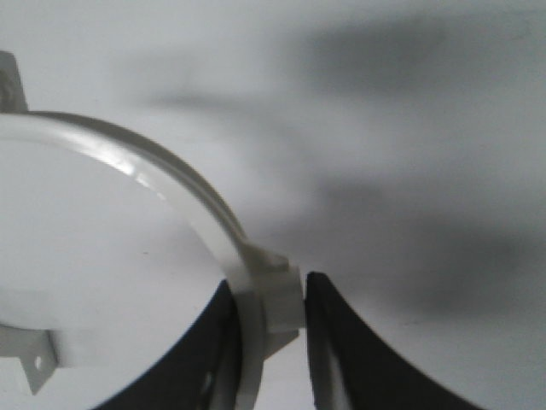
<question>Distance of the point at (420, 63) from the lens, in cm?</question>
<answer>Around 16.3 cm.</answer>
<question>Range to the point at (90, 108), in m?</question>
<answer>Around 0.178 m.</answer>
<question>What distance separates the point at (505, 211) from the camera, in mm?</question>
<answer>Around 174 mm.</answer>
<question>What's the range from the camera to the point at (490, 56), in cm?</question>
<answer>Around 16.1 cm.</answer>
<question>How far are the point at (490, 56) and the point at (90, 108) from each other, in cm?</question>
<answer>Around 16.1 cm.</answer>
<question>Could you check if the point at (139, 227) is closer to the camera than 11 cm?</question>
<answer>No.</answer>
